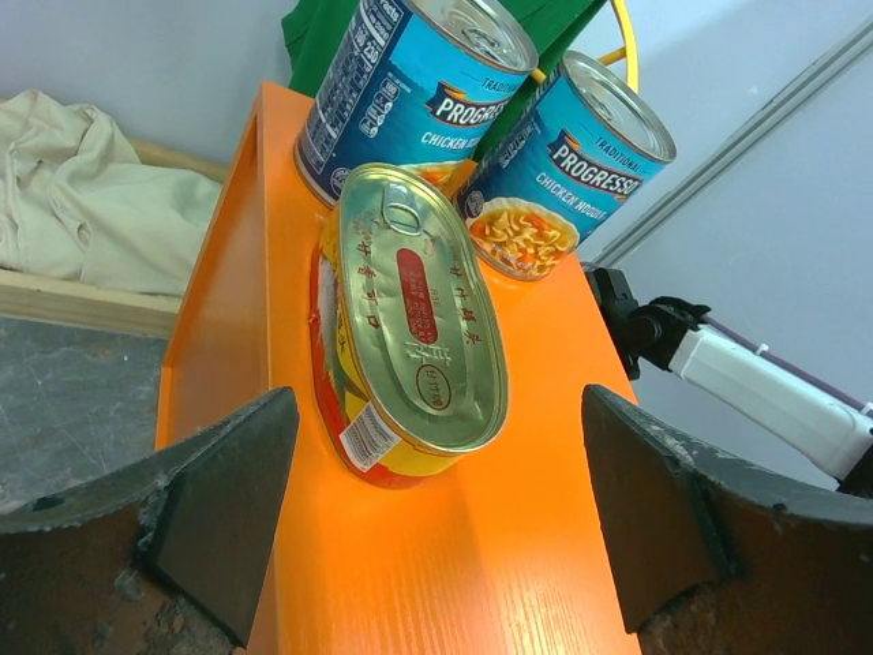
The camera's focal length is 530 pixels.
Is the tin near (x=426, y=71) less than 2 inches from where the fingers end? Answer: No
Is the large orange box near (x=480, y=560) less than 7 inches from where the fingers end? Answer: Yes
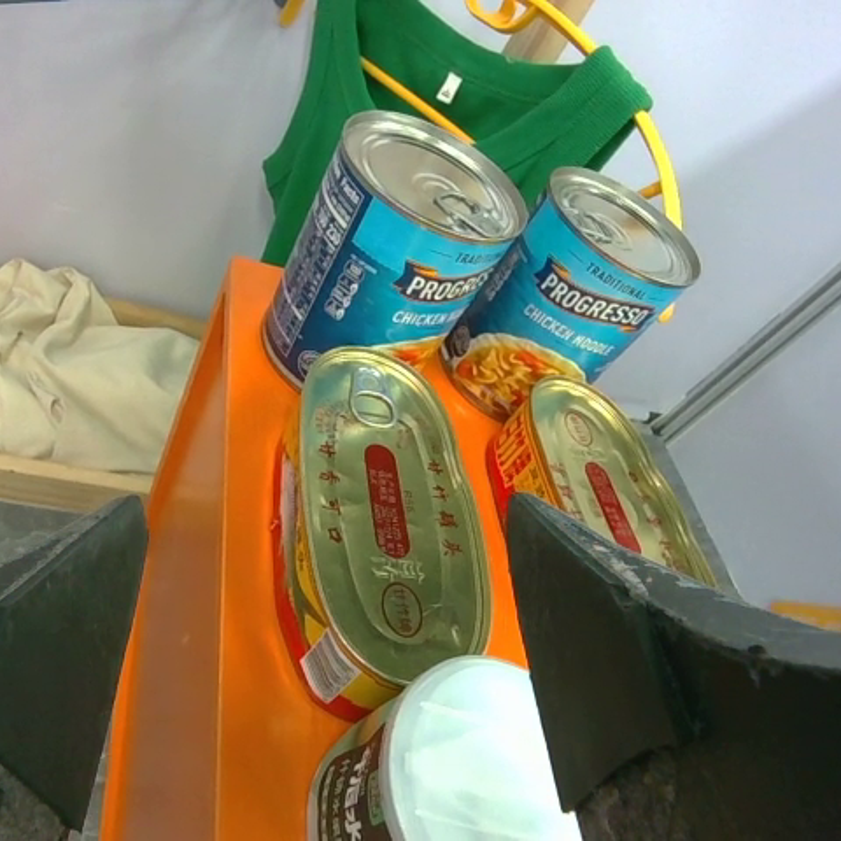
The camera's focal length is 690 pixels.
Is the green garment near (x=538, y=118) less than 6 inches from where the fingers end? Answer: No
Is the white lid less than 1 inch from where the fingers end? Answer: No
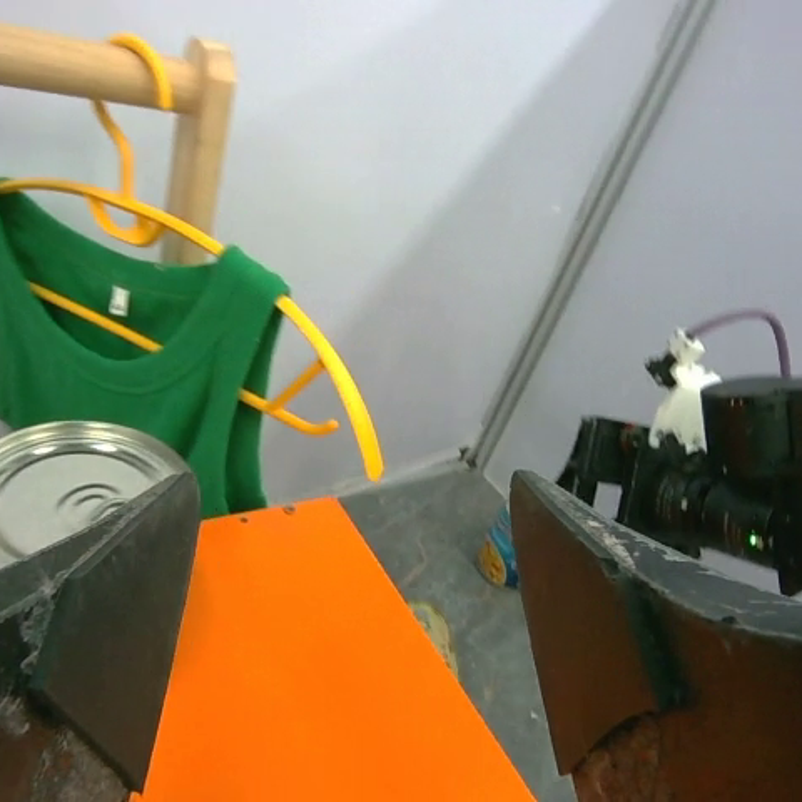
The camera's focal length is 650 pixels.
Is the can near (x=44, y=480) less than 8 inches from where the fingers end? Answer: Yes
